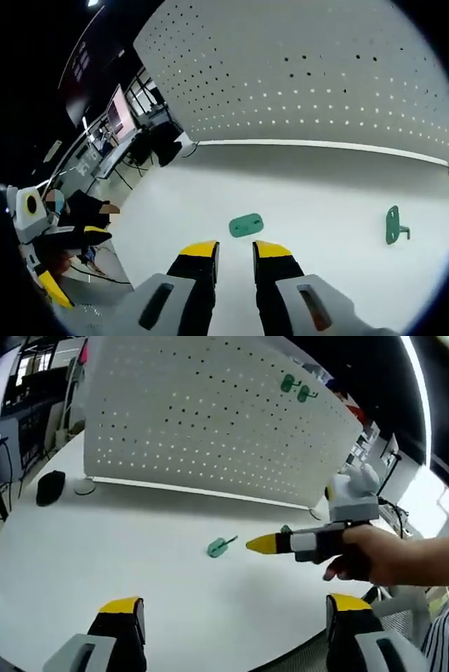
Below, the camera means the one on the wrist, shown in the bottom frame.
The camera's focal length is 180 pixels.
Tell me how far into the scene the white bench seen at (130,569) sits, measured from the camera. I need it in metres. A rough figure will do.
0.22 metres
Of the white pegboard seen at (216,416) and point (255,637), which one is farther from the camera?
the white pegboard seen at (216,416)
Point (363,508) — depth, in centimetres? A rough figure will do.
17 centimetres
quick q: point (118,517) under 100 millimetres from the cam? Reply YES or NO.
NO
